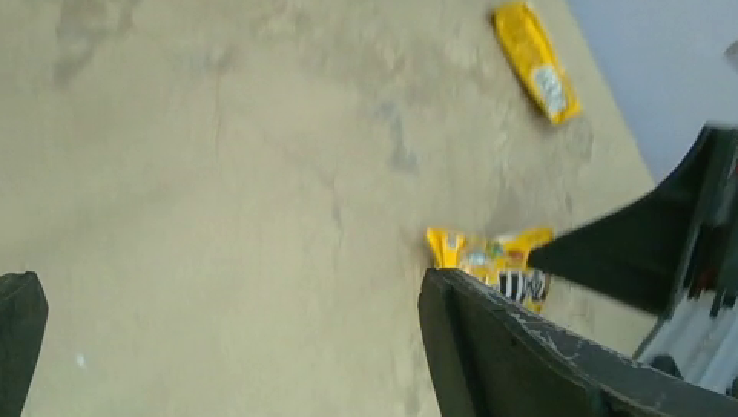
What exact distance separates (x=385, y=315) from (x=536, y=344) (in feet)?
1.114

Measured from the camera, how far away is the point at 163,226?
0.344 m

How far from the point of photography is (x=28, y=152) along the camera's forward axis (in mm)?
302

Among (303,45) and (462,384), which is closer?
(462,384)

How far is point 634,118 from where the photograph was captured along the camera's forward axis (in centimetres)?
76.5

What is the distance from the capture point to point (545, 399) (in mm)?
93

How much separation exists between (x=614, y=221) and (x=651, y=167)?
0.434 metres

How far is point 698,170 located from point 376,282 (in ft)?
0.631

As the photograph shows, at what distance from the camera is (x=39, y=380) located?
282mm

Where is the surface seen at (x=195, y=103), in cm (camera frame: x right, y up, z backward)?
(-10.3, 6.2, -37.7)

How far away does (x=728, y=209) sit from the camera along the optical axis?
358mm

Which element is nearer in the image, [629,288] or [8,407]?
[8,407]

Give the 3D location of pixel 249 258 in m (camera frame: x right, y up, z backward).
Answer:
(-0.070, -0.029, -0.377)

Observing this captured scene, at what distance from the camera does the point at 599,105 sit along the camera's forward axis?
717 mm

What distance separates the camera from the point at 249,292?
0.371 meters

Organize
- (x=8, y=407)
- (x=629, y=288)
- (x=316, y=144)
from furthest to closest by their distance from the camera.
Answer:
(x=316, y=144)
(x=629, y=288)
(x=8, y=407)

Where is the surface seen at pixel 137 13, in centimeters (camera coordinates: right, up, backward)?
(-13.5, 11.4, -36.5)

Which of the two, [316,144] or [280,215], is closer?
[280,215]

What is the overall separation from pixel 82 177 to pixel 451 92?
323 mm

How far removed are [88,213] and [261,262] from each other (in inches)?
4.16

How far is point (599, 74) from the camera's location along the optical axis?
737 mm

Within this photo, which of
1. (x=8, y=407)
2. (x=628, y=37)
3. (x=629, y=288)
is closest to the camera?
(x=8, y=407)

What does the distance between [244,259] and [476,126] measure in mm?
262
